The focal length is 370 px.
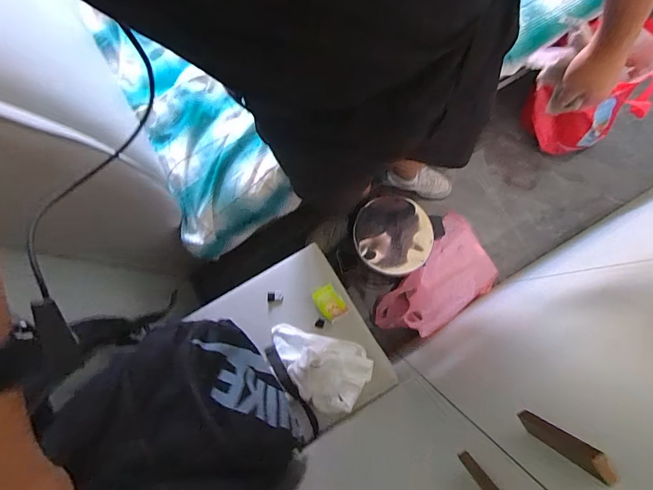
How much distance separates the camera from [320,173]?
60.8cm

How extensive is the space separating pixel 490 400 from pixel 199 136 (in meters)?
0.811

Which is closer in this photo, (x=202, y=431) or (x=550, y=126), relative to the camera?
(x=202, y=431)

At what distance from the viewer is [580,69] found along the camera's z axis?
47.4 centimetres

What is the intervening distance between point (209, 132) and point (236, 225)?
21.2 centimetres

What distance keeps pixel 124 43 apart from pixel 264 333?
705mm

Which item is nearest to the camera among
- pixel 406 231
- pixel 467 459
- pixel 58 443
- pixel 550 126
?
pixel 467 459

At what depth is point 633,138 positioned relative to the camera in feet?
4.078

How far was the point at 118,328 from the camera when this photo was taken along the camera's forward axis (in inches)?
24.44

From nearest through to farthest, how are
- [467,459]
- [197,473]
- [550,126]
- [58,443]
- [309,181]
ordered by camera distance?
[467,459]
[58,443]
[197,473]
[309,181]
[550,126]

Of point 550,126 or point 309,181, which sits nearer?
point 309,181

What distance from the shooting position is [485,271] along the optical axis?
3.611 feet

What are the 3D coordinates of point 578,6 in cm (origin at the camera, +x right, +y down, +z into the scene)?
(59.1, -55.8, 84.4)

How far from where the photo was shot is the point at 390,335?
122.1 centimetres

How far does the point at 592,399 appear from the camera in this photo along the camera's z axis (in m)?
0.599

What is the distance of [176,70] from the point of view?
2.794ft

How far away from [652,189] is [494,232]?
1.705 feet

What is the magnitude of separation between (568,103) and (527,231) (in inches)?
29.86

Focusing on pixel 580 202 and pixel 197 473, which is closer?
pixel 197 473

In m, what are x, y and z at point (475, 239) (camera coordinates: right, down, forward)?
(0.467, -0.017, 1.137)

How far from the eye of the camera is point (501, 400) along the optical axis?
0.693m

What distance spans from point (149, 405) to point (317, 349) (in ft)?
1.181

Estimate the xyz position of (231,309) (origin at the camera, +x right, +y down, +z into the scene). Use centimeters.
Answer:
(-19.4, 13.4, 77.9)
